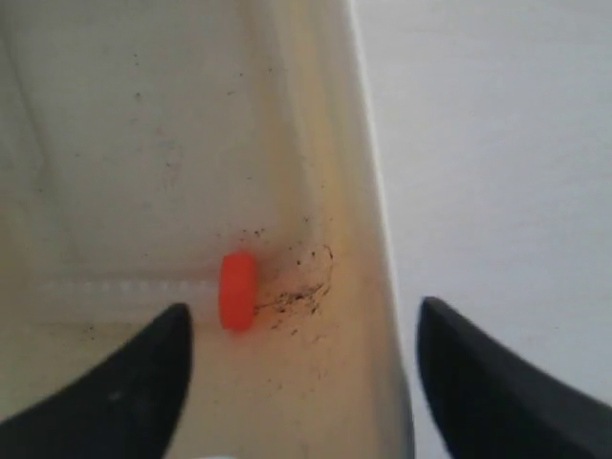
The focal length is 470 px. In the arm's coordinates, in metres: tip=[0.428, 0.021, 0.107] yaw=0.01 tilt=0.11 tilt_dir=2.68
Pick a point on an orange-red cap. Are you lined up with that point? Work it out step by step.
Orange-red cap: pixel (238, 290)
Going straight down, the gripper lands at: (322, 209)
Error right in the image ≈ -0.037 m
Error up in the image ≈ -0.038 m
Image right, in the arm's axes = (cos(yaw), sin(yaw)) = (cos(0.01), sin(0.01)) = (1.000, 0.010)
Image up, in the arm's axes = (-sin(yaw), cos(yaw)) = (-0.010, 1.000)
Move = error right × image right + error up × image up = -0.037 × (1.000, 0.010) + (-0.038) × (-0.010, 1.000) = (-0.037, -0.038) m
New position = tip + move = (0.428, 0.021) + (-0.037, -0.038) = (0.391, -0.017) m
Length of the move = √((-0.037)² + (-0.038)²) = 0.053 m
Lined up (within 0.02 m)? 0.053 ≥ 0.02, so no
